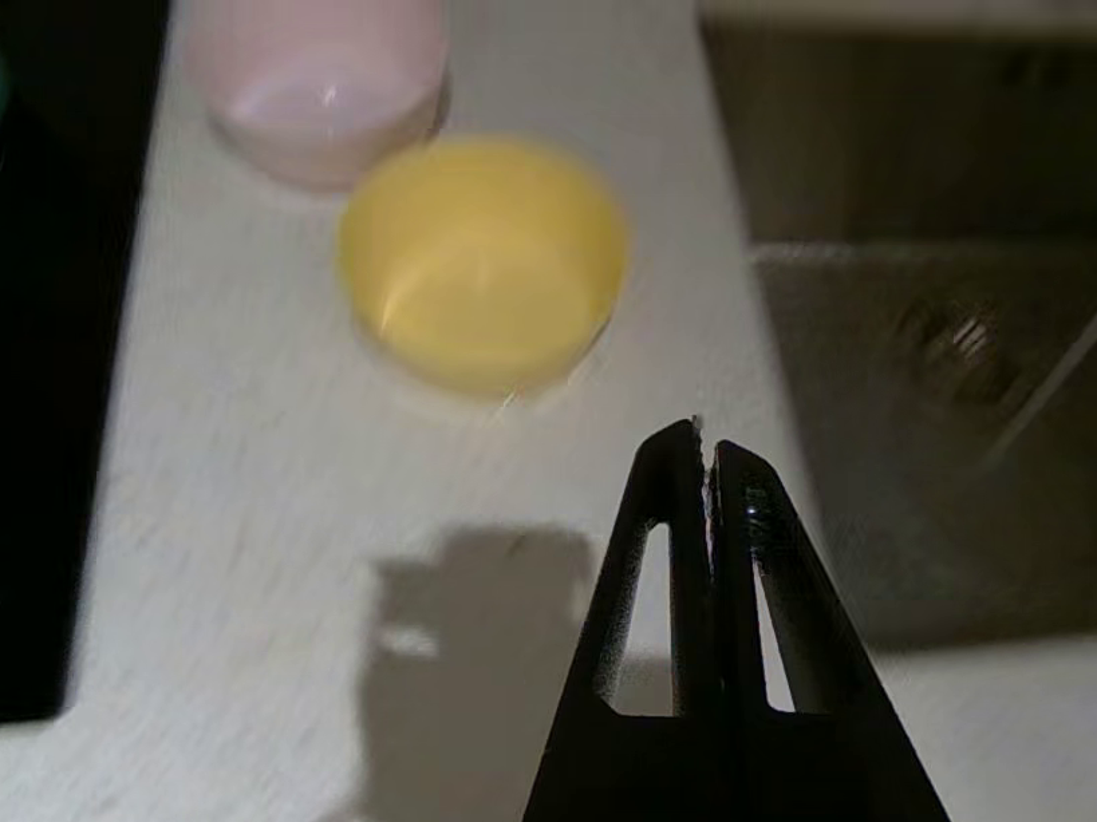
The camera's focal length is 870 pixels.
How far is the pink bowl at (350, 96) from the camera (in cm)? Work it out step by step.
True size ≈ 11.3 cm
Edge pixels: (202, 96), (440, 96)
Size in pixels = 440 - 202 = 238 px
Depth = focal length · true size / size in pixels = 870 · 11.3 / 238 = 41.3 cm
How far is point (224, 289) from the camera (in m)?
0.39
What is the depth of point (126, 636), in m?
0.32
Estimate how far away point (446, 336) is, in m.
0.38
